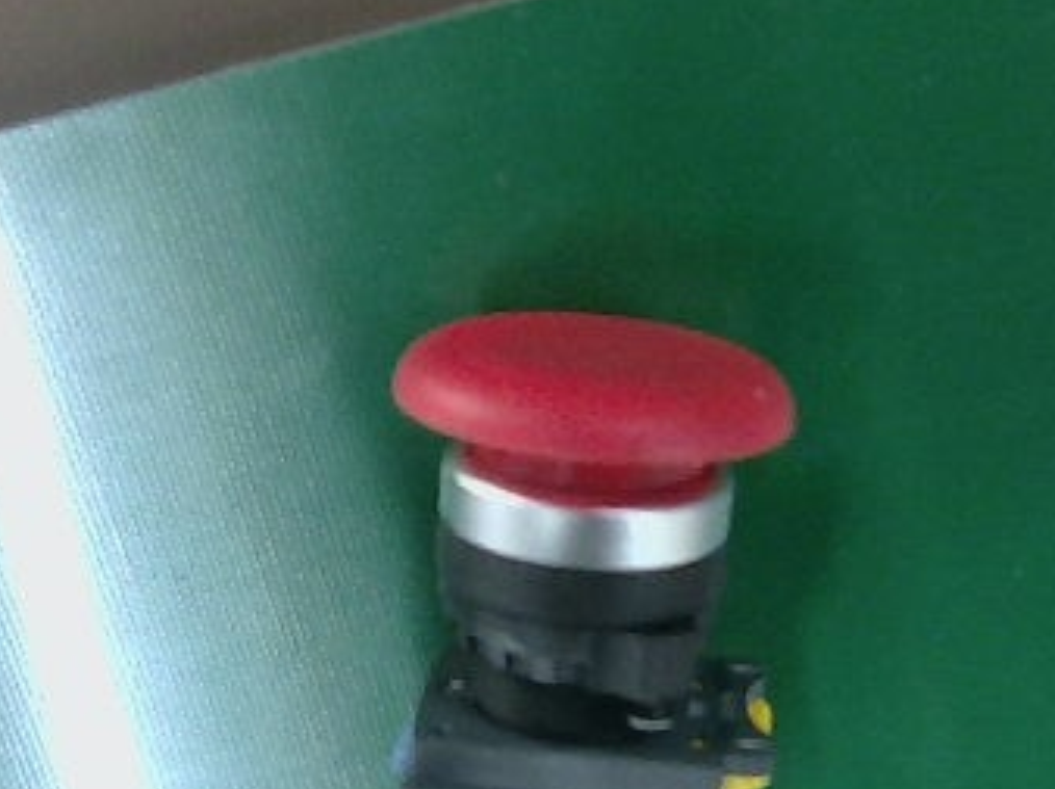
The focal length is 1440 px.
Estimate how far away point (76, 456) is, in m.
0.163
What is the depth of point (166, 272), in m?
0.156
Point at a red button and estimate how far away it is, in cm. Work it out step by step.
Location: (572, 406)
Endpoints: (401, 408), (794, 408)
Size in pixels = 794 - 401 = 393 px
True size ≈ 3.9 cm
Distance from the camera = focal length * true size / size in pixels = 1440 * 3.9 / 393 = 14.3 cm
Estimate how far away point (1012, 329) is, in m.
0.156
